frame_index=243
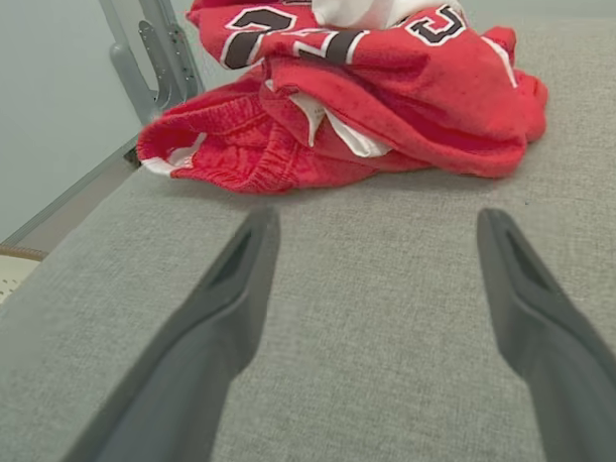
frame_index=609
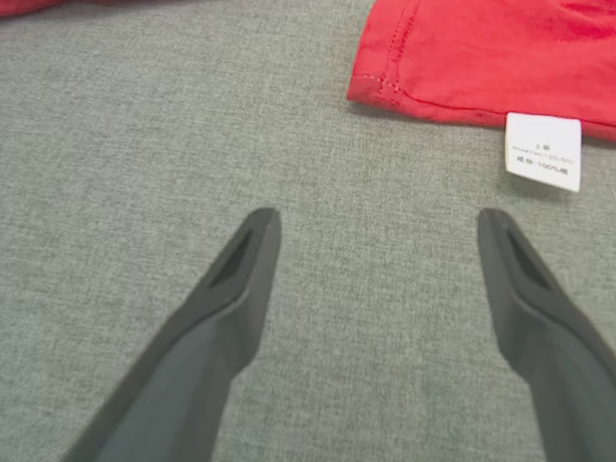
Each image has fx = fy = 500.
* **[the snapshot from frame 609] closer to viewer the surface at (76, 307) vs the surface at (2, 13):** The surface at (76, 307).
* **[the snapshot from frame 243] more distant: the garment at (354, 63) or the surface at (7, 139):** The surface at (7, 139).
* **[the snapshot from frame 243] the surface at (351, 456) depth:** 0.183m.
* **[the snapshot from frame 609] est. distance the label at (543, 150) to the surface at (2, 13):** 0.233m.
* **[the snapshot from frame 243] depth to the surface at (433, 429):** 0.180m.
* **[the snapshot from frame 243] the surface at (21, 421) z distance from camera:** 0.235m.
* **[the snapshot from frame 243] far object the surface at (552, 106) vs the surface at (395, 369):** The surface at (552, 106).
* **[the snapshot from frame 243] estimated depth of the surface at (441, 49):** 0.216m.
